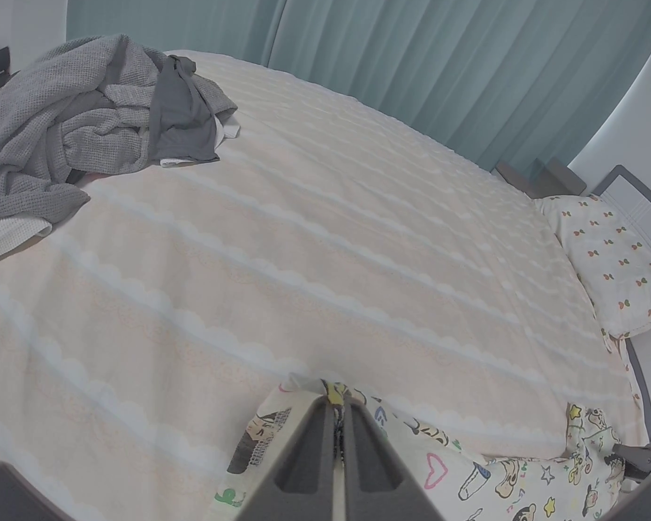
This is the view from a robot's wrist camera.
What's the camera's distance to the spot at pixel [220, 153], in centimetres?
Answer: About 31.6 centimetres.
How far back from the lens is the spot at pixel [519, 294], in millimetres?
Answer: Roughly 335 millimetres from the viewpoint.
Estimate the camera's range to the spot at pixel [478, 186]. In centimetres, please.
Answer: Maybe 63.8 centimetres.
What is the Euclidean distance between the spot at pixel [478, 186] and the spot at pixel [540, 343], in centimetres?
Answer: I get 52.2 centimetres.
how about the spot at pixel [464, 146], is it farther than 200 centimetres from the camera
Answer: no
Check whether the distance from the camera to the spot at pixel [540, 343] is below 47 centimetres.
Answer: yes
